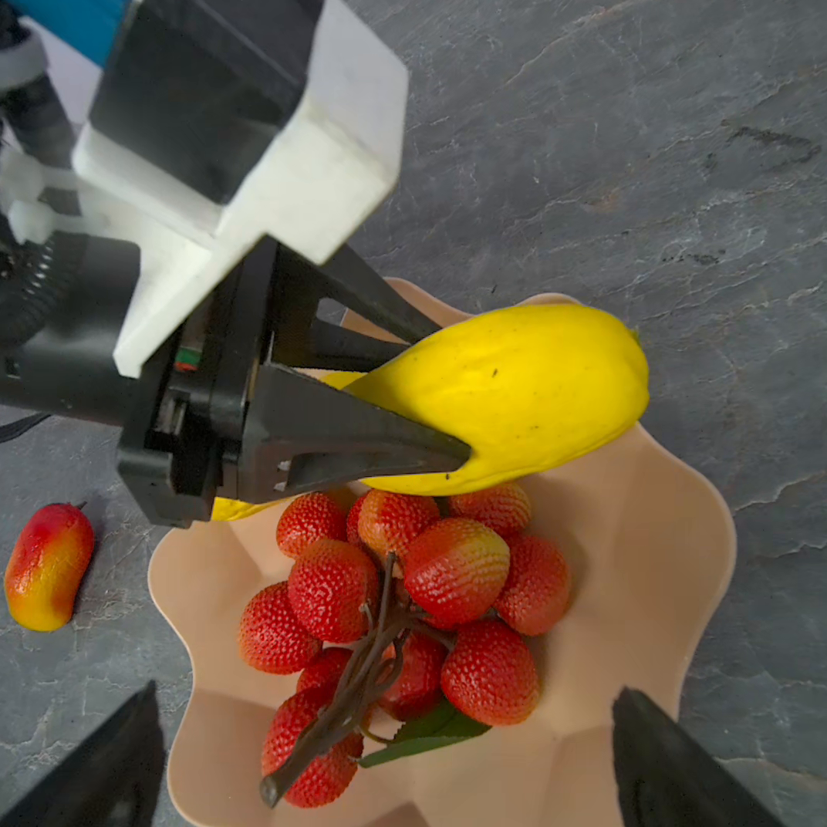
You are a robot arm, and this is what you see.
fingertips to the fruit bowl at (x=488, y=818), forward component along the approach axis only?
4.8 centimeters
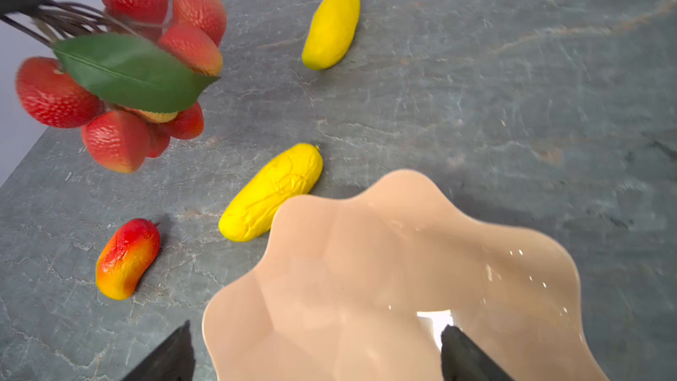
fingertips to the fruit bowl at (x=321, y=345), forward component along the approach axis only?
9.1 centimeters
